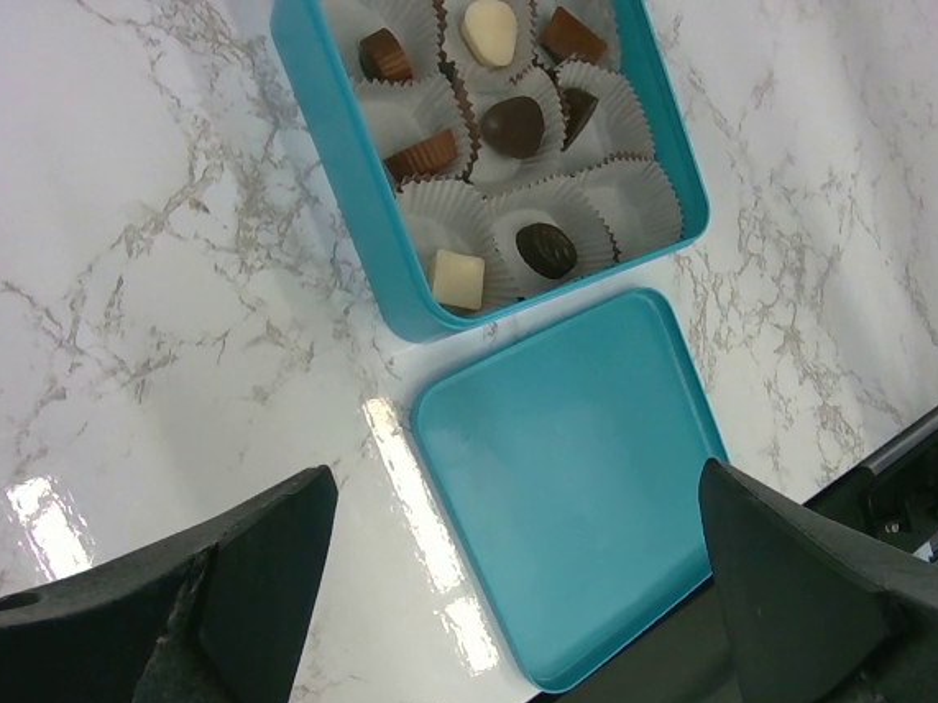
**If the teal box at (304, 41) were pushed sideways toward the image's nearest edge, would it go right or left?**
left

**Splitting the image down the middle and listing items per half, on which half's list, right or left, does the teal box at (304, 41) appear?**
left

